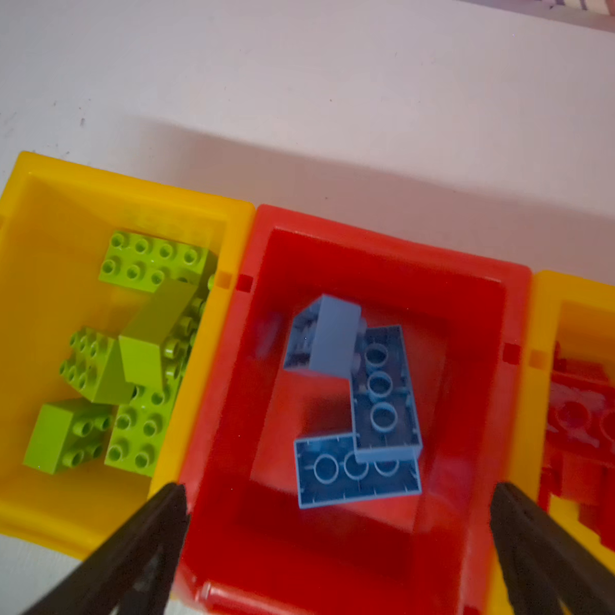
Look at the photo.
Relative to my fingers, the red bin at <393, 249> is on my right.
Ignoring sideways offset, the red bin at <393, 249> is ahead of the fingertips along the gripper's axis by 78 millimetres.
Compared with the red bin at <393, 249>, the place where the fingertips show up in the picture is lower.
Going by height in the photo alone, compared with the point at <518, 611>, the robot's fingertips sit higher.
